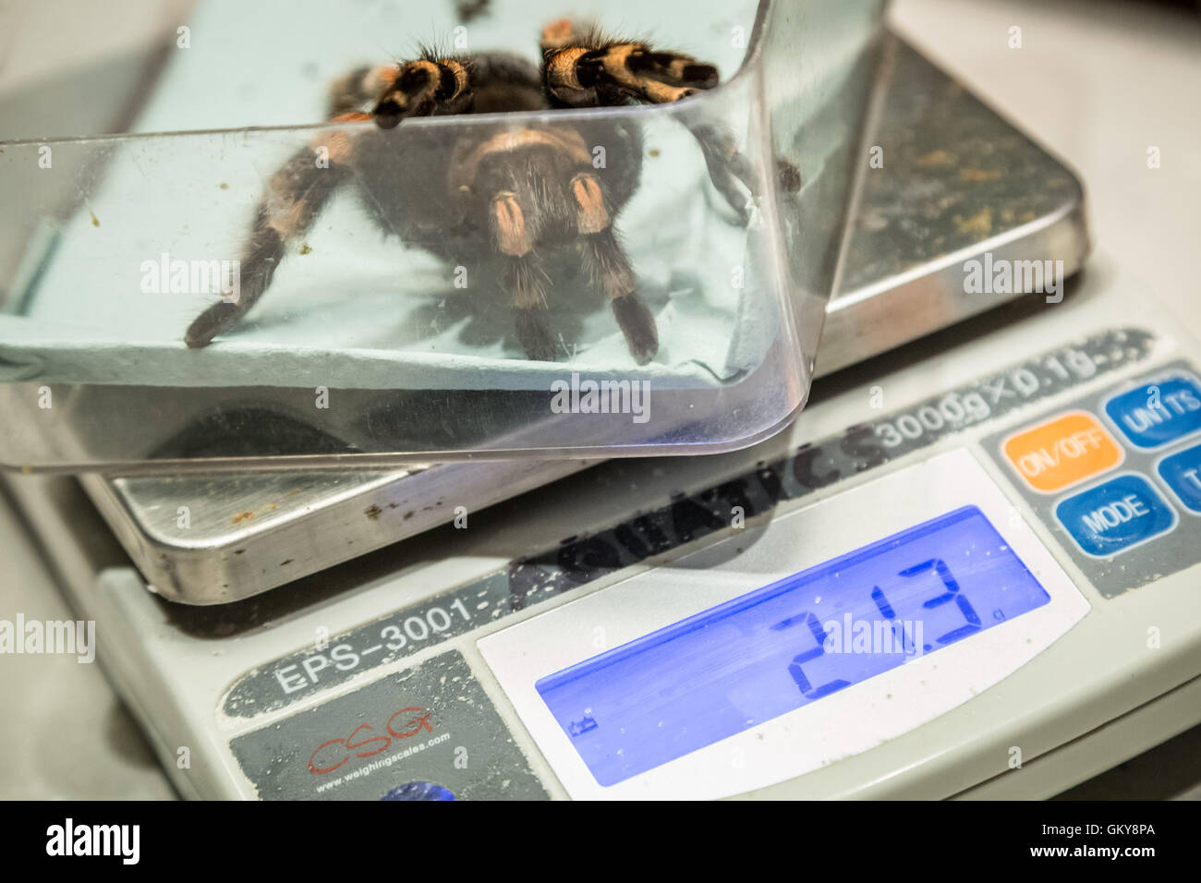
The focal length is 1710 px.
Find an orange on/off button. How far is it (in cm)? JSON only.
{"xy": [1061, 451], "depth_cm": 25.7}
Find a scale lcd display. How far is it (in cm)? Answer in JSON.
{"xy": [788, 643], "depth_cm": 23.7}
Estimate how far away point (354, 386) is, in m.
0.23
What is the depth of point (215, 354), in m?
0.23
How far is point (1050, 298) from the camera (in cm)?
27.7
